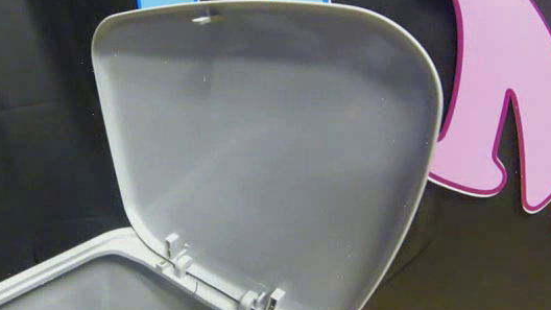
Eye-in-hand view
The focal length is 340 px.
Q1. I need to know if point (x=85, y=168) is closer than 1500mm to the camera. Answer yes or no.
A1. yes

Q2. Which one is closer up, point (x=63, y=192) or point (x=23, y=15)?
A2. point (x=23, y=15)

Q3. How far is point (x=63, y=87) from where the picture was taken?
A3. ~594mm

